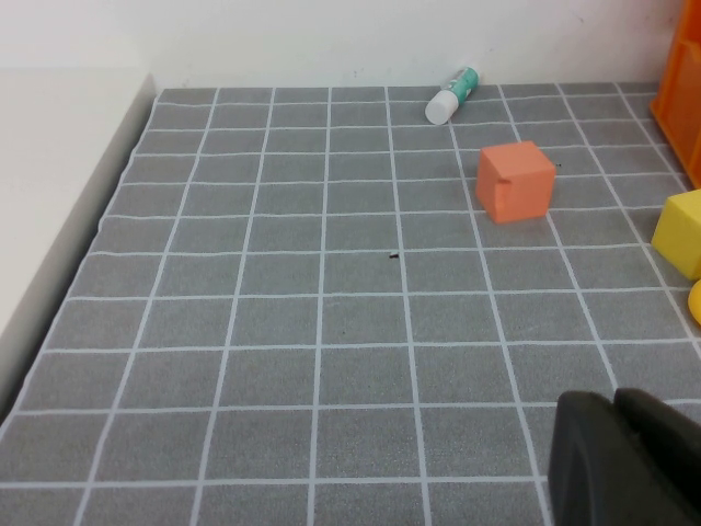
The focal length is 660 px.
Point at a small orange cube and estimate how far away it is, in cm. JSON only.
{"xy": [516, 182], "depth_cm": 41.7}
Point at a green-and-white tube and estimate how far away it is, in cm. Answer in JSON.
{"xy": [451, 96], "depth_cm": 52.7}
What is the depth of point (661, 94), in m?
0.505
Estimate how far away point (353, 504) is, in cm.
28.5
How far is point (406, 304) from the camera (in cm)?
37.8
